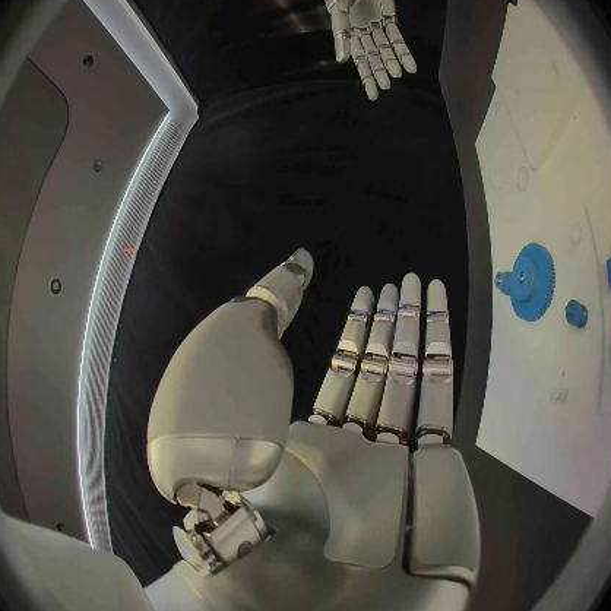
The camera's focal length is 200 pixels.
depth from camera for the surface at (348, 143)
A: 13.9 inches B: 6.6 inches C: 3.1 inches D: 29.6 inches
D
Estimate the camera's range to the surface at (152, 214).
A: 46.5 inches B: 27.4 inches C: 16.1 inches D: 79.0 inches
A
Find the distance between the surface at (358, 199) and the camera.
A: 26.8 inches B: 40.3 inches C: 17.8 inches D: 11.9 inches
A
Now find how far the surface at (377, 237) is from the surface at (445, 214).
A: 29.1 inches B: 10.0 inches C: 17.1 inches
B
Please tell me the depth of the surface at (429, 187) as seen from the camera.
A: 23.6 inches B: 13.6 inches
A
If I drew a straight line from the surface at (358, 199) to the surface at (152, 214), how long would it be?
A: 56.8 inches B: 15.6 inches C: 108.5 inches D: 29.8 inches
A
